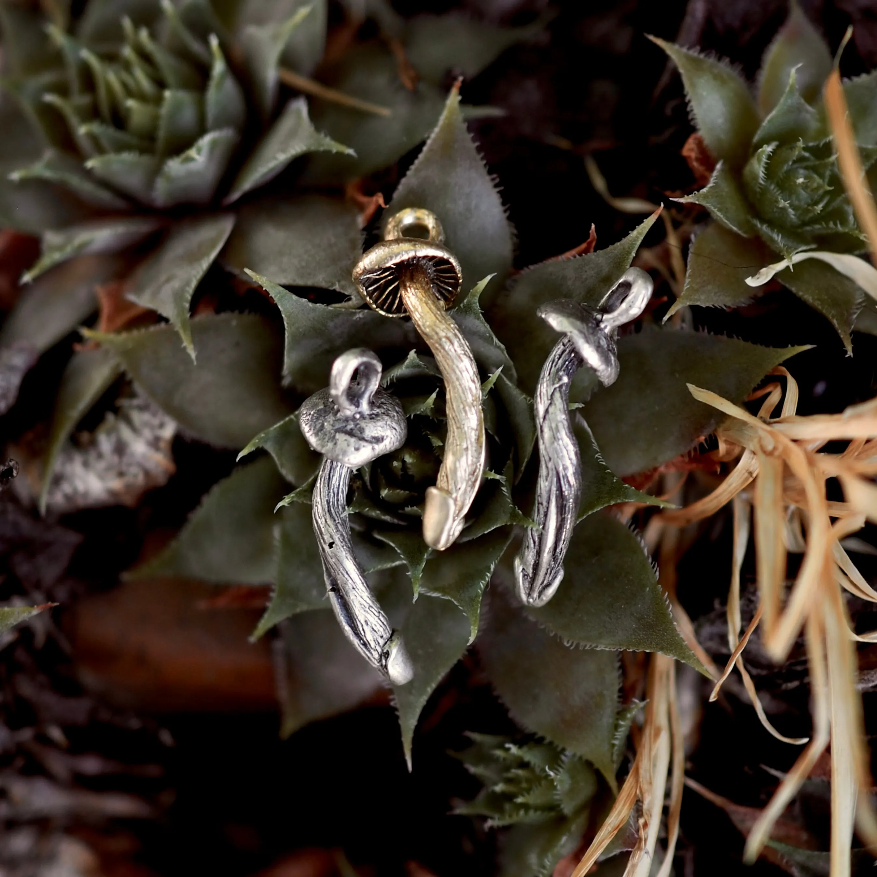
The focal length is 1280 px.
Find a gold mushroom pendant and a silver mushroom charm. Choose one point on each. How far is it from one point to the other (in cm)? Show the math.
Gold mushroom pendant: pixel (427, 302), depth ~ 9.4 cm
Silver mushroom charm: pixel (557, 426), depth ~ 9.2 cm
Gap across the image ~ 1.3 cm
Depth gap = 9.4 - 9.2 = 0.2 cm
Straight-line distance = sqrt(gap across the image**2 + depth gap**2) = sqrt(1.3**2 + 0.2**2) = 1.3 cm
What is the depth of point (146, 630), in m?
0.14
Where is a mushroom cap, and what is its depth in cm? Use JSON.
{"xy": [389, 266], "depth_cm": 9.5}
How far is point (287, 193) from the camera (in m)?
0.12
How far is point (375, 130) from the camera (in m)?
0.12
